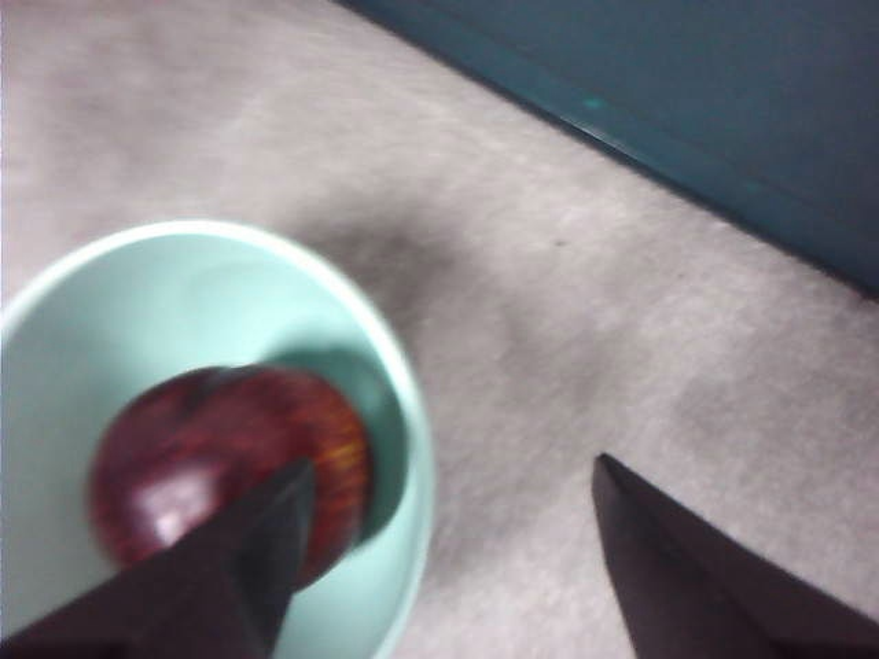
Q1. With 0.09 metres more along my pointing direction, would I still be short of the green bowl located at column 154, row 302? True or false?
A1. False

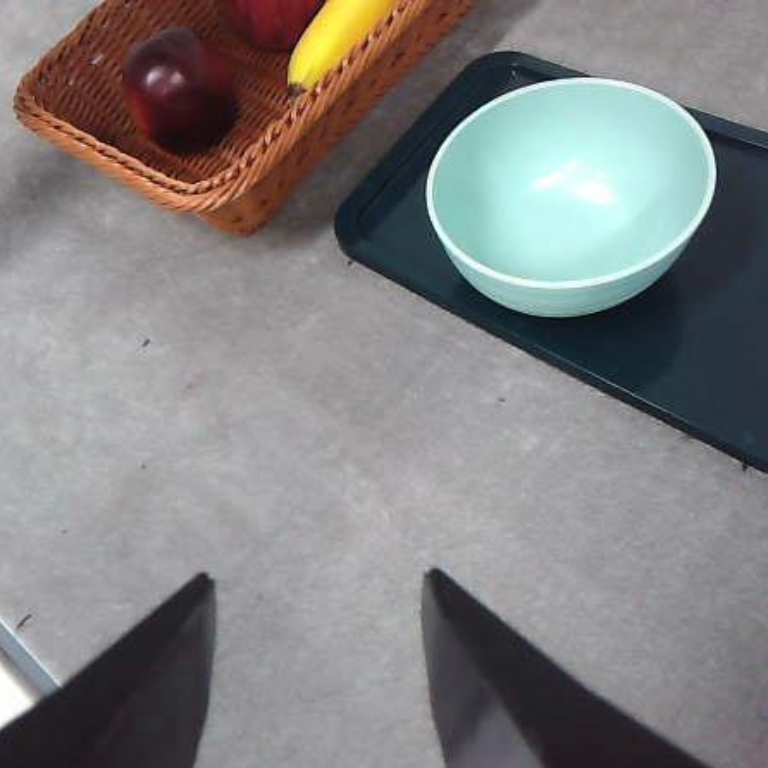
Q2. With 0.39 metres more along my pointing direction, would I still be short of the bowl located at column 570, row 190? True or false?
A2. False

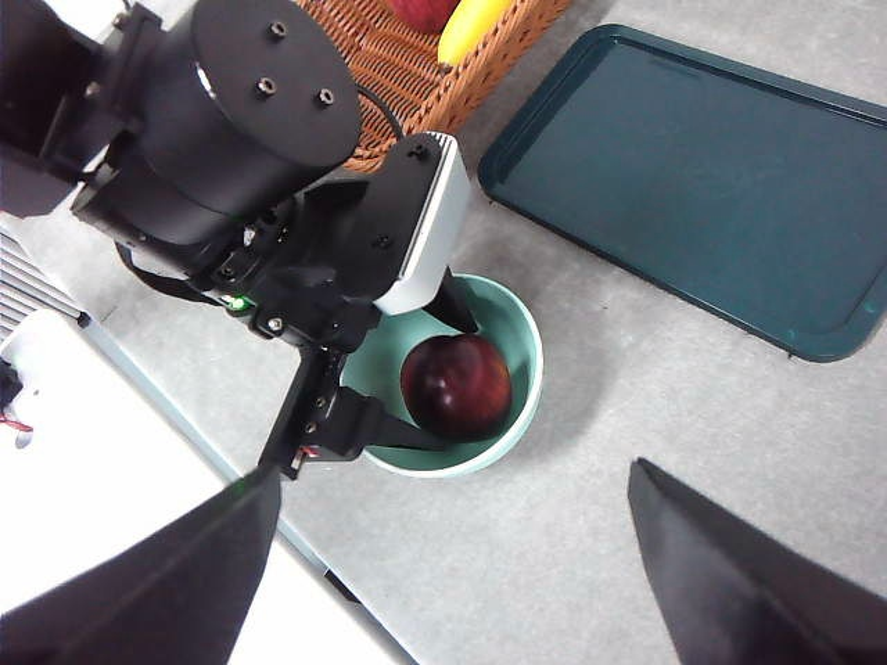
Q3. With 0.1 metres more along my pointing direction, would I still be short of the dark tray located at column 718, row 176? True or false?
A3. True

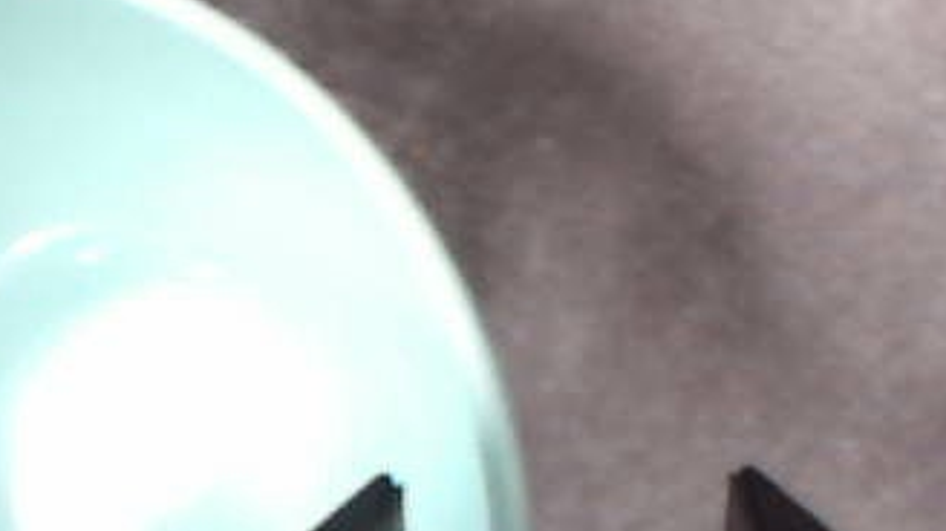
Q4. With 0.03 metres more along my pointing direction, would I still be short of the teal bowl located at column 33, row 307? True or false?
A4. True

